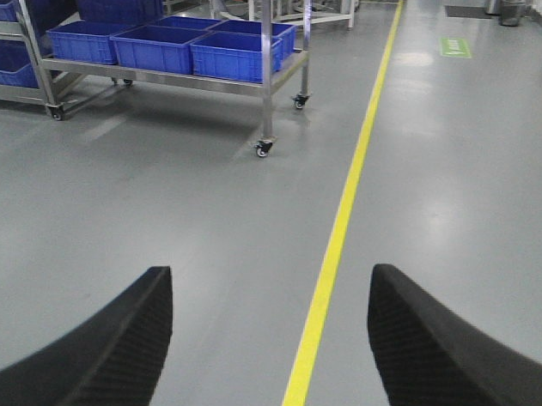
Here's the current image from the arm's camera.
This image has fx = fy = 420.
Prompt: How much larger is the depth of the point at <365, 111> than that of the point at <417, 277>?
Response: 1.38 m

Prompt: How much larger is the depth of the point at <9, 112> than that of the point at <240, 63>?
Response: 0.66 m

Prompt: How much larger is the depth of the point at <248, 353> than that of the point at <112, 376>?
Response: 1.20 m

Prompt: Find the depth of the point at <266, 83>.
Response: 2.09 m

Prompt: Quick check: how far is the point at <240, 63> from the point at <9, 112>?
Response: 1.71 m

